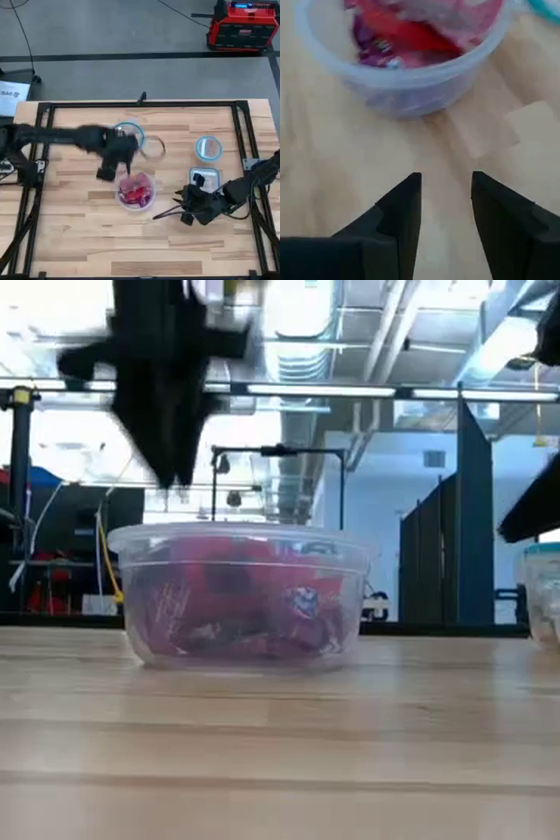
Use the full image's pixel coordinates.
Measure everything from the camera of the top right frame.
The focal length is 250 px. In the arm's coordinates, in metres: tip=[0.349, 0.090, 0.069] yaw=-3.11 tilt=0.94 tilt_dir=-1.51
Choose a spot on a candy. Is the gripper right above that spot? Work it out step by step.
Candy: pixel (418, 27)
Spot straight below the gripper: (444, 229)
Offset right in the picture ≈ -0.017 m
Offset up in the picture ≈ 0.135 m
Picture right, in the arm's axes = (cos(yaw), sin(yaw)) = (cos(-3.11), sin(-3.11)) = (-1.000, -0.032)
Picture up, in the arm's axes = (-sin(yaw), cos(yaw)) = (0.032, -1.000)
Move = offset right × picture right + offset up × picture up = -0.017 × (-1.000, -0.032) + 0.135 × (0.032, -1.000) = (0.021, -0.134) m
Goal = tip + move = (0.349, 0.090) + (0.021, -0.134) = (0.370, -0.044) m
Distance to move = √(0.021² + (-0.134)²) = 0.136 m
Lined up (within 0.02 m)? 0.136 ≥ 0.02, so no
